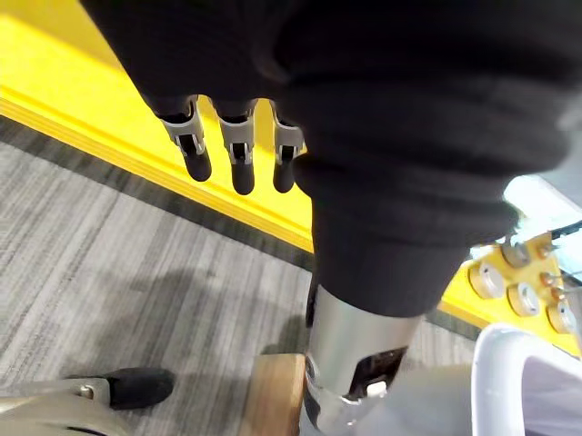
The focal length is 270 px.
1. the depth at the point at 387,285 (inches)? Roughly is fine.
Approximately 3 in
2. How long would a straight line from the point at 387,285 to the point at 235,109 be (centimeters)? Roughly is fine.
Approximately 9 cm
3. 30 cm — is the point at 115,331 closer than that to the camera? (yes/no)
No
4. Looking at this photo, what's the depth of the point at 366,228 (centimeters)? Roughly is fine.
Approximately 7 cm
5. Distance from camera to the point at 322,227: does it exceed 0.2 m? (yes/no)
No
